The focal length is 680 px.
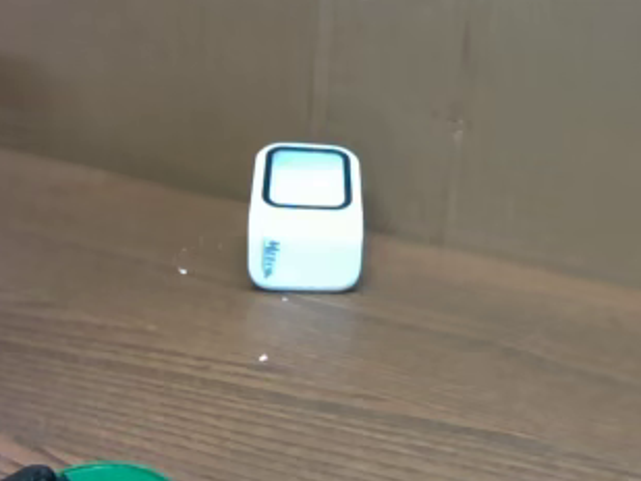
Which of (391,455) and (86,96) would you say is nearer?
(391,455)

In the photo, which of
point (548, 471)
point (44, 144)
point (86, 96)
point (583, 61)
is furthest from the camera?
point (44, 144)

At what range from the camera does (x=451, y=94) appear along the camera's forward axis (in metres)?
0.60

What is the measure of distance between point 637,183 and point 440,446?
31.2 cm

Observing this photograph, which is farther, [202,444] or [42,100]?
[42,100]

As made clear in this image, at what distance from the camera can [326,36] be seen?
0.64m

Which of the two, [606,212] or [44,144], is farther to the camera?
[44,144]

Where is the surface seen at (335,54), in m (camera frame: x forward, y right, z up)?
(0.639, 0.016, 0.173)

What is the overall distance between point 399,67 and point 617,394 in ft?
1.13

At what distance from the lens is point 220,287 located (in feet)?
1.82

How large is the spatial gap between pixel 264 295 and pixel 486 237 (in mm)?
224

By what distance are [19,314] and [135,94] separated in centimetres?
32.9

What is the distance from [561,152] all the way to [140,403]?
15.46 inches

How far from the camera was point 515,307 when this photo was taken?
538 millimetres

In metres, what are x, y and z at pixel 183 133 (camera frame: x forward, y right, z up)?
(0.750, -0.142, 0.113)

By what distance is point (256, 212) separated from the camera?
54.0 centimetres

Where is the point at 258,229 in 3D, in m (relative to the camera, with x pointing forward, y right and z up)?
(0.533, -0.046, 0.008)

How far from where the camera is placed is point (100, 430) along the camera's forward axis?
39.4cm

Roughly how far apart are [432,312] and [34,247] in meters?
0.34

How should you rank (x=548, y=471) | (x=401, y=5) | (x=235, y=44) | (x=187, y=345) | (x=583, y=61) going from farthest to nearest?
(x=235, y=44) > (x=401, y=5) > (x=583, y=61) > (x=187, y=345) > (x=548, y=471)

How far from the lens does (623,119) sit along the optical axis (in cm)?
53.7

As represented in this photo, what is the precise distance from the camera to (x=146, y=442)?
38.5cm

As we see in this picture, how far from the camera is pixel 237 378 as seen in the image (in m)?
0.44
